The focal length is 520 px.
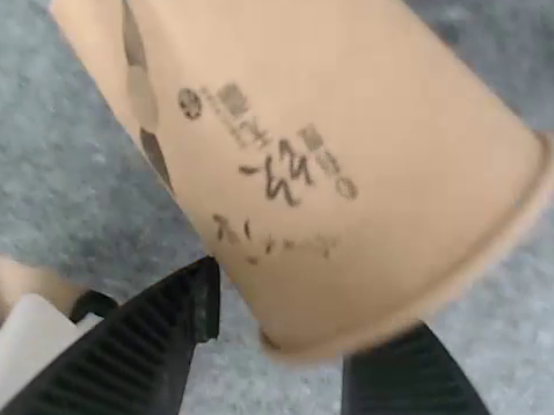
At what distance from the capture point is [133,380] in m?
0.093

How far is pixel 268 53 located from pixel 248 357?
142 millimetres

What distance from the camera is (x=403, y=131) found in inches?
3.83

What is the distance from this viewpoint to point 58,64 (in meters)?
0.149

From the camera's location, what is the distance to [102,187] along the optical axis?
0.169m

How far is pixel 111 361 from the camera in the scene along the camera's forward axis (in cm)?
9.5

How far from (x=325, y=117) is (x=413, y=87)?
17 mm

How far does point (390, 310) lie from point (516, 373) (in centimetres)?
13.7

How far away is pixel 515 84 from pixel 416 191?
3.29 inches

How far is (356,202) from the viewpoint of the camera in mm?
98

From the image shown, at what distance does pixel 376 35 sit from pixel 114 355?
3.04 inches

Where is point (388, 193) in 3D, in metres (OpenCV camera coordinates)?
(0.020, -0.003, 0.097)

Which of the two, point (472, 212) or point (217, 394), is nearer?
point (472, 212)

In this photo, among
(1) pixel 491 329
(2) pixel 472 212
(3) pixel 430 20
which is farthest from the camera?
(1) pixel 491 329

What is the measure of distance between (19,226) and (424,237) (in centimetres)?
13.5

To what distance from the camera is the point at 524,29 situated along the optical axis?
6.02 inches

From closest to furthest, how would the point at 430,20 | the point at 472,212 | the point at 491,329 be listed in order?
the point at 472,212 → the point at 430,20 → the point at 491,329

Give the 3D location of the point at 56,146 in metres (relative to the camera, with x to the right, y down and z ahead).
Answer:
(-0.069, -0.019, 0.161)

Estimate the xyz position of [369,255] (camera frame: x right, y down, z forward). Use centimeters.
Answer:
(1.7, 0.9, 9.9)

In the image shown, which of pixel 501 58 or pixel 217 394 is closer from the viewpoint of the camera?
pixel 501 58

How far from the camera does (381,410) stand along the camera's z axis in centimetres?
8.7

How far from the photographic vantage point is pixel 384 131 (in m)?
0.097

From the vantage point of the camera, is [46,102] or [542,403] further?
[542,403]
